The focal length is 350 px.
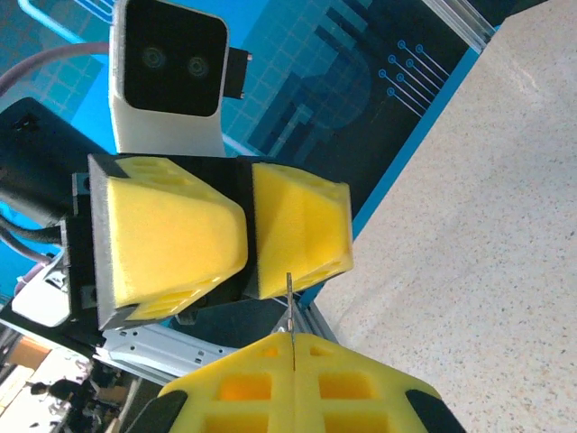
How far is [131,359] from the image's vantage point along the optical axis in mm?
448

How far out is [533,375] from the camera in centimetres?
32.3

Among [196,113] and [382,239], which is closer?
[196,113]

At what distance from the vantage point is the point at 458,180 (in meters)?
0.56

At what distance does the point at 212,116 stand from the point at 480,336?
37.9cm

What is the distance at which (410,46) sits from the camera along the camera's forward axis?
76.7cm

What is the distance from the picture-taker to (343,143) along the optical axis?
0.79 meters

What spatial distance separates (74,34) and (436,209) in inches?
27.98

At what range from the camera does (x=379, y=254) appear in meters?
0.64

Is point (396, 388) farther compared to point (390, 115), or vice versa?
point (390, 115)

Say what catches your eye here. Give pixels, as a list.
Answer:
- key [290, 307]

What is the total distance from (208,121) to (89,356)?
0.41 m

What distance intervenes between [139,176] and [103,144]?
2.286 feet

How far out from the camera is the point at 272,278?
0.450 feet

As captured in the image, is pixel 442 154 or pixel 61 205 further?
pixel 442 154

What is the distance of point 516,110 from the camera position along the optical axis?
0.54 m

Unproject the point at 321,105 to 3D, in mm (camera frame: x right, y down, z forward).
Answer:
(68, -247, 758)

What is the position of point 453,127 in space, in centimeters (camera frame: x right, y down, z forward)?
(30.7, -17.4, 65.9)
